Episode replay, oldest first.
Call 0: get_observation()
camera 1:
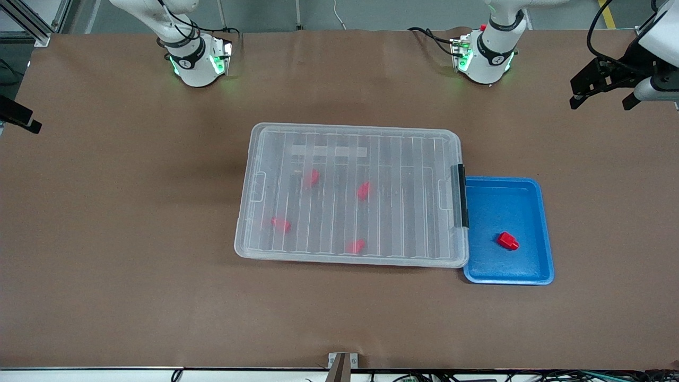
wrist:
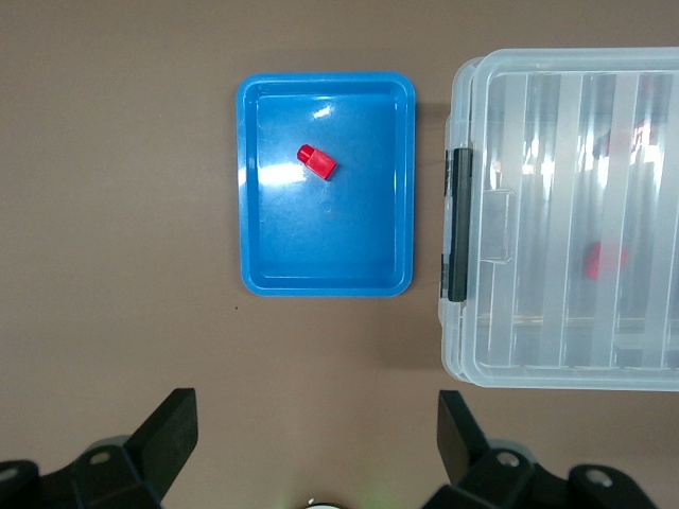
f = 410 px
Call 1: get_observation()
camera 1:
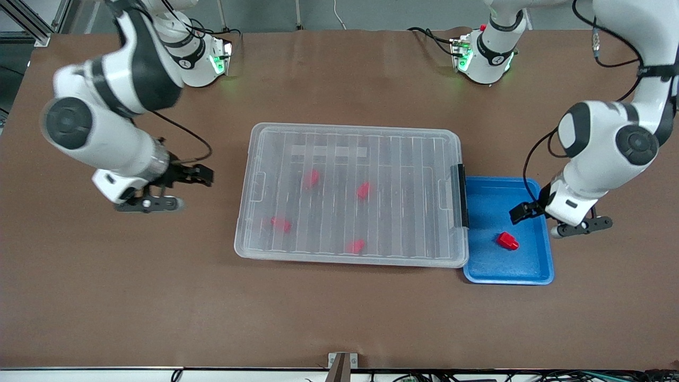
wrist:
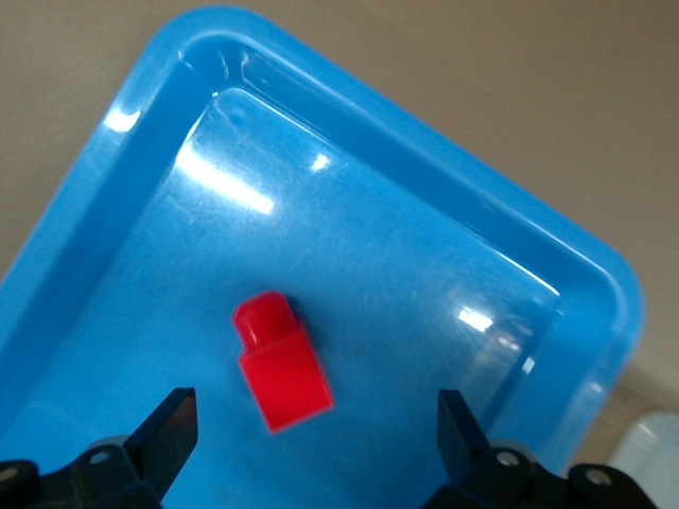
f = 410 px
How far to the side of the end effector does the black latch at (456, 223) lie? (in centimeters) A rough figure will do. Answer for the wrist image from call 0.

right 14 cm

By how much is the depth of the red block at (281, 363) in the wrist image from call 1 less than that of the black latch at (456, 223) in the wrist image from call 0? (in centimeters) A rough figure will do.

30 cm

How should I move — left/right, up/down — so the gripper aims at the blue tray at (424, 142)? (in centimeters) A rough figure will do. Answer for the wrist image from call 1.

right 5 cm and up 11 cm

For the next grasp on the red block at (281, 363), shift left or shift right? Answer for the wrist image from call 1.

left

